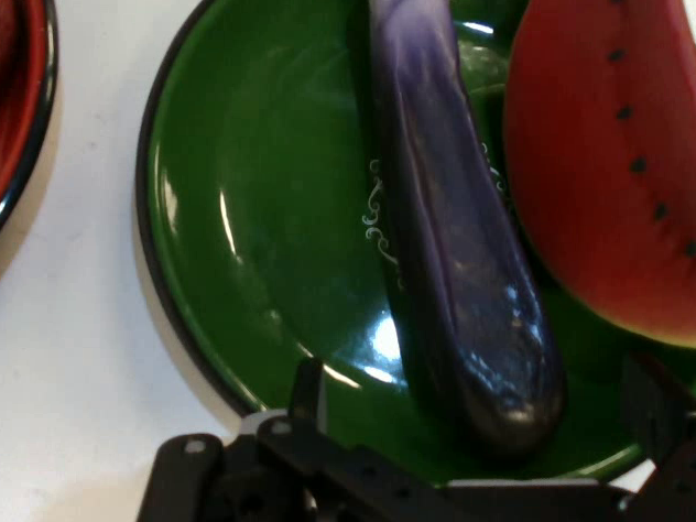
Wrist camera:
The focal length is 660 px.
**Question:** How far does the eggplant @ [457, 239] sit from the spot at [63, 385]?
**Answer:** around 5.7 inches

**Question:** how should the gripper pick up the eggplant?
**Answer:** close the fingers gently across its narrow width, since the surface looks smooth and could slip.

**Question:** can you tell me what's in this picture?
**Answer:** a glossy green plate holds a purple eggplant and a red watermelon slice, with part of a red dish at the left and a black gripper at the bottom.

**Question:** Is the distance from the camera to the spot at [493, 381] smaller than the distance from the camera to the spot @ [260, 216]? Reply YES or NO.
**Answer:** YES

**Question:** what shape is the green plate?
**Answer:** it's round with a dark rim.

